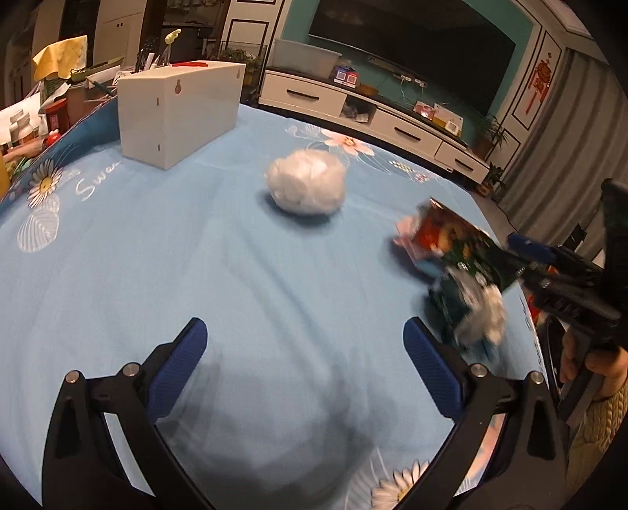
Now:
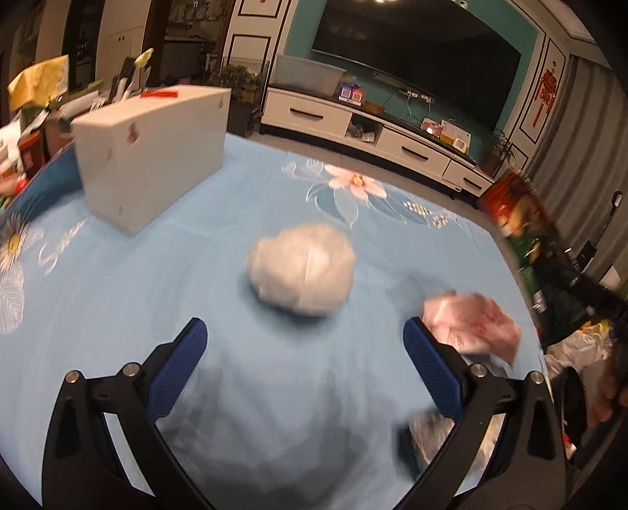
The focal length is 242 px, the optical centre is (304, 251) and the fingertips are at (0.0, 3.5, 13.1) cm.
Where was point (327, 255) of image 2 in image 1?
[325, 164]
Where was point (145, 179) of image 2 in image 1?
[181, 125]
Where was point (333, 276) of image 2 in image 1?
[330, 177]
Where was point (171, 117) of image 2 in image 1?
[203, 80]
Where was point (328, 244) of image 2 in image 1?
[326, 158]
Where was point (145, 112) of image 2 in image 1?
[186, 73]
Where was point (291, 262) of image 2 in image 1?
[300, 165]
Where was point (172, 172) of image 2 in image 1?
[199, 124]
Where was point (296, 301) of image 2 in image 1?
[302, 198]
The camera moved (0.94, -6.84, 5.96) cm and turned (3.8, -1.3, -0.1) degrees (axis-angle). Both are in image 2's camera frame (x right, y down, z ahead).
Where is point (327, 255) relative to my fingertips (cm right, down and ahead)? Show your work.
Same point in image 1: (325, 164)
Lens distortion: too large to triangulate
Depth by eye ≈ 15.6 cm
Right of the camera = (x - centre x) * depth / focal length = (327 - 304) * 15.6 / 242 = 1.5 cm
Down from the camera = (y - centre y) * depth / focal length = (255 - 251) * 15.6 / 242 = 0.3 cm
From the fingertips = (right, down, depth) - fingertips = (1.5, 0.3, 15.6) - (0.0, 3.5, 13.1) = (1.5, -3.2, 2.5) cm
Would closing now pinch that exact spot? no
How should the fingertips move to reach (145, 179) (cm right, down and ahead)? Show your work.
Same point in image 1: (181, 125)
Lens distortion: significant, but it mostly cancels in the depth
With the camera's turn undone = (181, 125) rotated by (-3.8, 1.3, 0.1) degrees = (192, 146)
Parallax in x = 192 - 145 = 47 px
Pixels from centre = 192 - 304 = -112 px
Depth = (focal length * move right - pixels from centre * move ahead) / parallax = (242 * 0.94 - (-112) * 5.96) / 47 = (227.48 - (-667.52)) / 47 = 895 / 47 = 19.0 cm
Right of the camera ≈ -15.4 cm
Down from the camera ≈ -7.0 cm
From the fingertips = (right, down, depth) - fingertips = (-15.4, -7.0, 19.0) - (0.0, 3.5, 13.1) = (-15.4, -10.5, 5.9) cm
Would closing now pinch that exact spot? no
